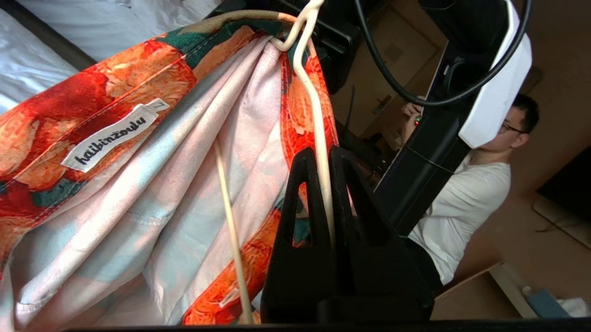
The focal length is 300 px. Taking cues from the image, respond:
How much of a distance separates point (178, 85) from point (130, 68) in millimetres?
19

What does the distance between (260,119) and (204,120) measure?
28mm

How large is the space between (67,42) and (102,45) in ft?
0.559

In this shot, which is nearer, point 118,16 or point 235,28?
point 235,28

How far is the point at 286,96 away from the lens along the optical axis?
15.0 cm

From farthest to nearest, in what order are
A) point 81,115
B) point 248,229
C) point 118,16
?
point 118,16
point 248,229
point 81,115

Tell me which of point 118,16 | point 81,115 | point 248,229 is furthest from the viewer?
point 118,16

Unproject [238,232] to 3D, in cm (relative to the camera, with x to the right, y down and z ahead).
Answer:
(-3.2, 3.5, 16.7)

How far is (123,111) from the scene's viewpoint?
4.94 inches

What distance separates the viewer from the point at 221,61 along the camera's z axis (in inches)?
5.57

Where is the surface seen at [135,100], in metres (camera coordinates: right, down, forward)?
(-0.067, -0.030, 0.125)

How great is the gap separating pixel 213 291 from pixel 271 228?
4.9 centimetres

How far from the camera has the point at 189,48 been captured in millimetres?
128

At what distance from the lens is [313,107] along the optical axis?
4.96 inches

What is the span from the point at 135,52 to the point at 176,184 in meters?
0.067

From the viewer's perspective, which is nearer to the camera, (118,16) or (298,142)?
(298,142)

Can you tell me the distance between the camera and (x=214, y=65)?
13.9 cm

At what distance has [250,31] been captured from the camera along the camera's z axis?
14.4cm

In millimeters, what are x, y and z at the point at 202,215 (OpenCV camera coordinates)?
(-54, 26, 174)

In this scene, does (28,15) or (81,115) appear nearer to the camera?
(81,115)

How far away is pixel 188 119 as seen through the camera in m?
0.144

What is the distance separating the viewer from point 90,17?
3.386 feet

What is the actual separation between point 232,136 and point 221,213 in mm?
45
